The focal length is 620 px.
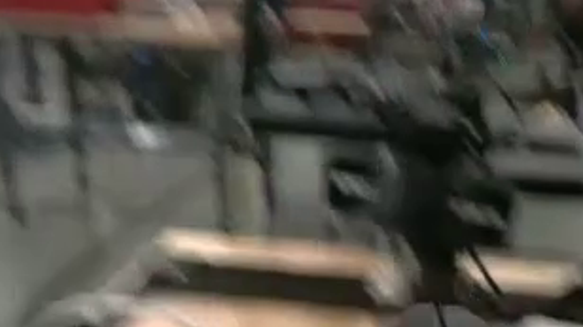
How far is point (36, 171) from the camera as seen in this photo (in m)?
3.787

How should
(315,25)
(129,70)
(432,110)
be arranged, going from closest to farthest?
(432,110) → (315,25) → (129,70)

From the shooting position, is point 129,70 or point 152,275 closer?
point 152,275

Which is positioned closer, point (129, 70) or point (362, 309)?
point (362, 309)

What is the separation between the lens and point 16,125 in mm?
3895

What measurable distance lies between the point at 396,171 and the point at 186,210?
2877 mm

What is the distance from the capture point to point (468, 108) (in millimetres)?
611

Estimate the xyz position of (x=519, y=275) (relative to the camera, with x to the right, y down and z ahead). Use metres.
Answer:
(0.297, 0.145, 0.759)

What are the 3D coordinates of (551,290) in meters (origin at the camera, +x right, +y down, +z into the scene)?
(0.326, 0.158, 0.721)

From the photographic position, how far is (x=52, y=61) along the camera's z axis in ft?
12.131

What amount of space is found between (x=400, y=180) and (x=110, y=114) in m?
3.370

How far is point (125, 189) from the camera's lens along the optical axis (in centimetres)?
353.5

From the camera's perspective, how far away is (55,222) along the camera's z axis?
3196mm

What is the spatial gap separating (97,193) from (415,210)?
316.8cm

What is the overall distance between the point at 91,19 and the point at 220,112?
3.080 ft

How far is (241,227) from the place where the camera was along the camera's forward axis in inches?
120.46

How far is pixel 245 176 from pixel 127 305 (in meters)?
2.357

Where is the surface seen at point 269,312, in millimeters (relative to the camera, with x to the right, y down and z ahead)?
(-25, 179, 733)

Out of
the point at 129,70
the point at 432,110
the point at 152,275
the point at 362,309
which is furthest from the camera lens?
the point at 129,70

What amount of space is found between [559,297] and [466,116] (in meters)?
0.279

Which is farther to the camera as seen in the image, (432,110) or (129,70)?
(129,70)

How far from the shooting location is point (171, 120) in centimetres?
368.3

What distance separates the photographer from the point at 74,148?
3.884 meters
